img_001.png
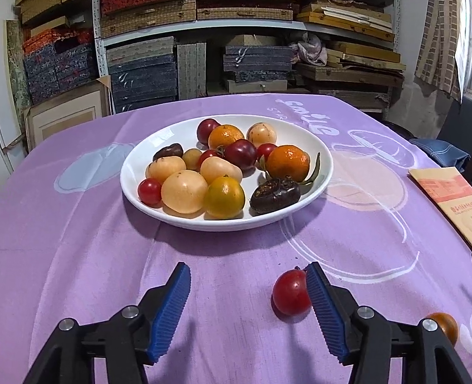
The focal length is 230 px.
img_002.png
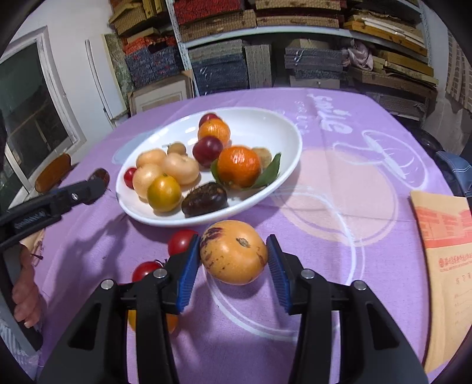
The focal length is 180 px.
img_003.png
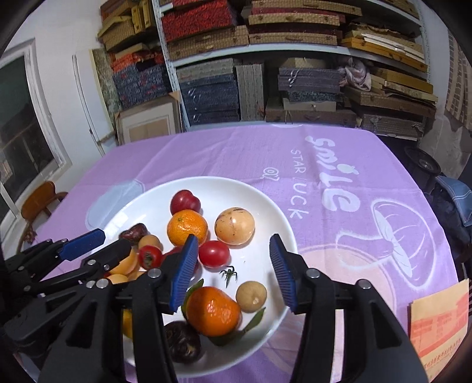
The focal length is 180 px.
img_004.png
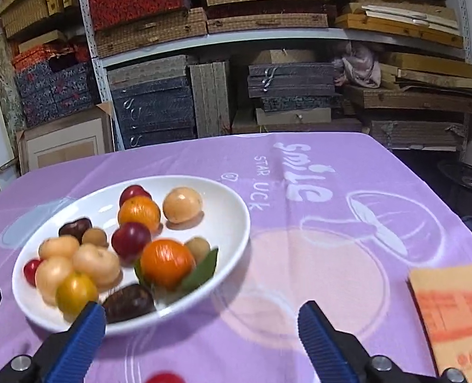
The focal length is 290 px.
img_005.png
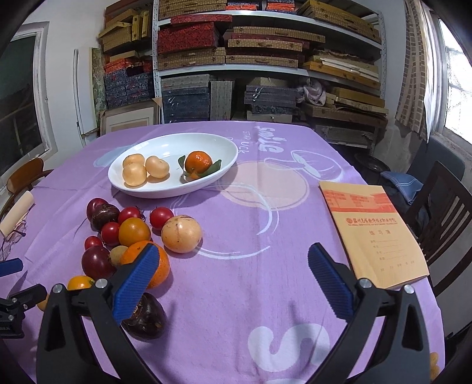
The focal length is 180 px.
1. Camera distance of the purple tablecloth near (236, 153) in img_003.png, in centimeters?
39.0
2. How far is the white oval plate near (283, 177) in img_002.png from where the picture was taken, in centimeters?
15.7
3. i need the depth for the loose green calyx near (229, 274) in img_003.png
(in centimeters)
18.1
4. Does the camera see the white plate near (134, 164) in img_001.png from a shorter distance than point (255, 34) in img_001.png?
Yes.
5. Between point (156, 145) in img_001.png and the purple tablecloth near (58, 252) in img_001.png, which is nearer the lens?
purple tablecloth near (58, 252) in img_001.png
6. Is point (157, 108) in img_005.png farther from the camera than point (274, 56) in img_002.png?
Yes.
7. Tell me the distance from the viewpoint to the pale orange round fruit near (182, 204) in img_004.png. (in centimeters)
30.6
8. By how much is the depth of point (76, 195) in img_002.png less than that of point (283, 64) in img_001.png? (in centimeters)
111.6
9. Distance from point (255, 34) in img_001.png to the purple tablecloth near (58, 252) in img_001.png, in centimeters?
148.7
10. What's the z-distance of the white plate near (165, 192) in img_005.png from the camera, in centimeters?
23.8
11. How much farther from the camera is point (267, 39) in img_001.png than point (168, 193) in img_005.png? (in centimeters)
97.9
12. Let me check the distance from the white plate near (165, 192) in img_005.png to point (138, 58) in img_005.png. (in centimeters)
195.1
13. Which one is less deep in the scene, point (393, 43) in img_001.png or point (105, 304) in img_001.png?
point (105, 304) in img_001.png
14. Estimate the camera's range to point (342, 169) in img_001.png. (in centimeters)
31.4
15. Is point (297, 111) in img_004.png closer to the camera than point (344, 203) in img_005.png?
No.
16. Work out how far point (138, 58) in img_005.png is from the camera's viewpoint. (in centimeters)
127.7
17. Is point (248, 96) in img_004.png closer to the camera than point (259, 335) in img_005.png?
No.
